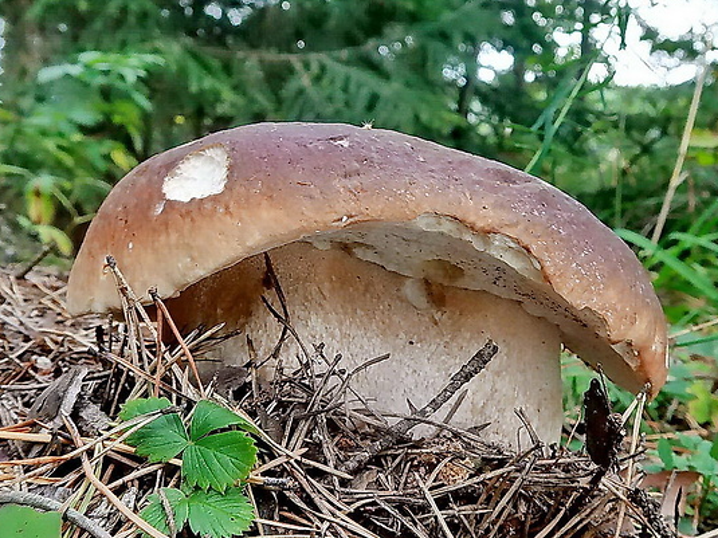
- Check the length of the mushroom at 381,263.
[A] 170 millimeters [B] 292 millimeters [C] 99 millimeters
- [A]
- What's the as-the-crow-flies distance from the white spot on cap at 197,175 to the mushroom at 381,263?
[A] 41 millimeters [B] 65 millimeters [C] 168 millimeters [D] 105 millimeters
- [B]
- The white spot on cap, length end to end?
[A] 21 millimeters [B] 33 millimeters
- [A]
